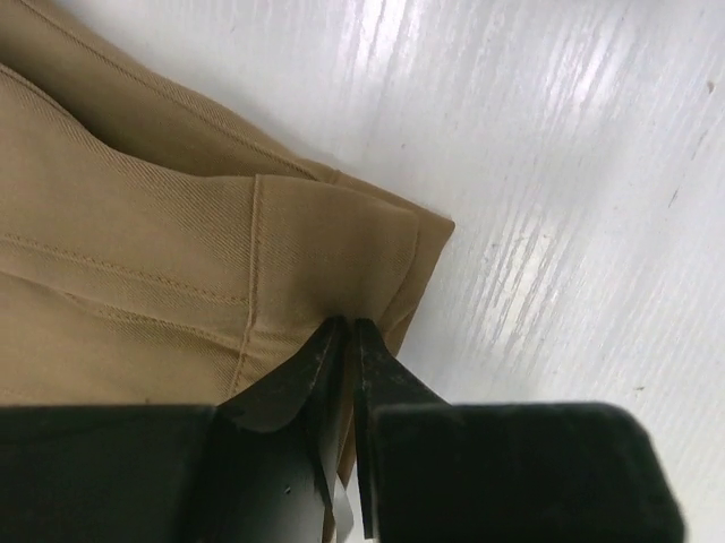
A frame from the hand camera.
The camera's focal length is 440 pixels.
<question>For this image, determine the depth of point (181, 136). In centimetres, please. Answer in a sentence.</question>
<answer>The z-distance from the camera to point (181, 136) is 12.8 centimetres.</answer>
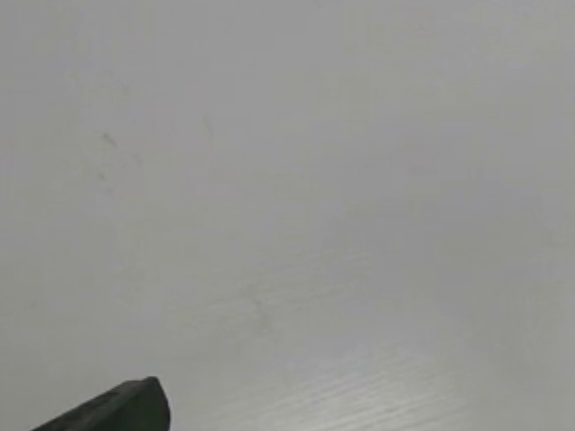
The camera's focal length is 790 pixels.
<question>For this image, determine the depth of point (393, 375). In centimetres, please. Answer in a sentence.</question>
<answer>The z-distance from the camera to point (393, 375) is 37.8 centimetres.</answer>
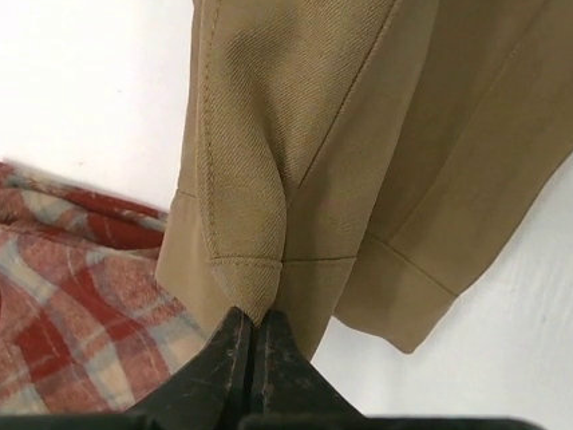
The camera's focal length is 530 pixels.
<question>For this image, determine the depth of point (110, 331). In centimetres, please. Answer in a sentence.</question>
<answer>The z-distance from the camera to point (110, 331) is 32.4 centimetres.</answer>
